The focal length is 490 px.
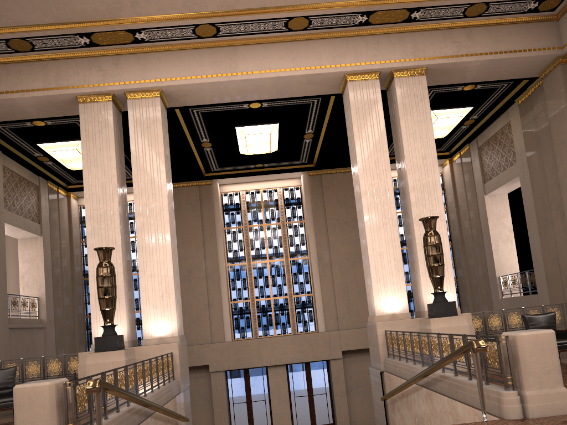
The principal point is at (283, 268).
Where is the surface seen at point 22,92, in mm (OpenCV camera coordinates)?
(-5442, -3685, 10189)

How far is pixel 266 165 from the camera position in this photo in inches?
654

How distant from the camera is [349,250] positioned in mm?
16991

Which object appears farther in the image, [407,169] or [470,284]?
[470,284]

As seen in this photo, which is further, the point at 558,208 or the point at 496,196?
the point at 496,196

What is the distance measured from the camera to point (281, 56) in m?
10.5

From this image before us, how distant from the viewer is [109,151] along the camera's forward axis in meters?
10.3

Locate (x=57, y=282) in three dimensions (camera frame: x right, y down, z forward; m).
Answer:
(-7.19, 0.45, 15.50)

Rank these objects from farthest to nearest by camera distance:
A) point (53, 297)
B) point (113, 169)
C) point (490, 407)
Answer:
point (53, 297) > point (113, 169) > point (490, 407)

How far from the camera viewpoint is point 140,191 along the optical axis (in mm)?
10200

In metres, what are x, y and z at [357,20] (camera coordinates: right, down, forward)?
(1.54, -5.18, 10.17)

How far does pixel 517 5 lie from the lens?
10.2 m

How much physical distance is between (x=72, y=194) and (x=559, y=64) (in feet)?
49.1

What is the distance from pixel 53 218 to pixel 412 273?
1149 centimetres

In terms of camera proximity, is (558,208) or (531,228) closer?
(558,208)

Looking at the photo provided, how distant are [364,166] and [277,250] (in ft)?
24.9

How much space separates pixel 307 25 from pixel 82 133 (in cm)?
524

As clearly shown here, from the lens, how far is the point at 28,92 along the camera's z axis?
10203 millimetres

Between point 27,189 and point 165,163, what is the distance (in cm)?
637

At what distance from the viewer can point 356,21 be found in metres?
10.2

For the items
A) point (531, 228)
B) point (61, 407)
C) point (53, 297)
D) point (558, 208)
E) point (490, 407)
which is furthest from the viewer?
point (53, 297)

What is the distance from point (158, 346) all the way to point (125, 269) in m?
1.85

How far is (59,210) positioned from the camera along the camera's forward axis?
52.9 ft
